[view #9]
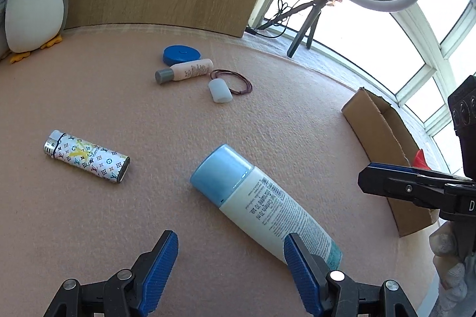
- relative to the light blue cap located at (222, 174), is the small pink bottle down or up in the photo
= up
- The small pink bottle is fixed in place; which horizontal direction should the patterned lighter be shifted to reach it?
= right
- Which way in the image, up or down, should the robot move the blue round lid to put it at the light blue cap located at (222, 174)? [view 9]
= down
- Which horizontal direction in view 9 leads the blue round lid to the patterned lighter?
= left
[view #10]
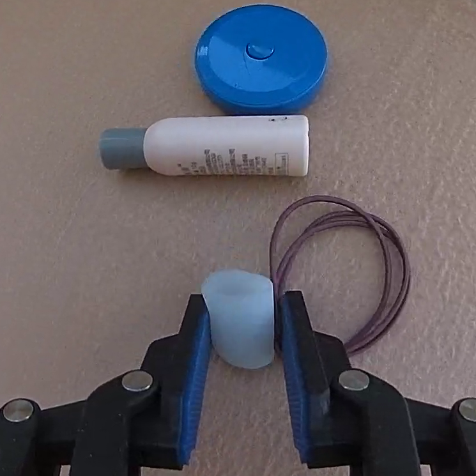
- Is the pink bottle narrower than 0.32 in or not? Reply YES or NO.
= NO
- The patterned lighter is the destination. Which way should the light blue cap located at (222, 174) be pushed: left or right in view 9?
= left
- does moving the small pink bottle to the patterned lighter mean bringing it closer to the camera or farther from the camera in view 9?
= closer
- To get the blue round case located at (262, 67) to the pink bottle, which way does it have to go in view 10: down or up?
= down
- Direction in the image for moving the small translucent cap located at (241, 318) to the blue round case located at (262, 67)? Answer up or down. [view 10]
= up
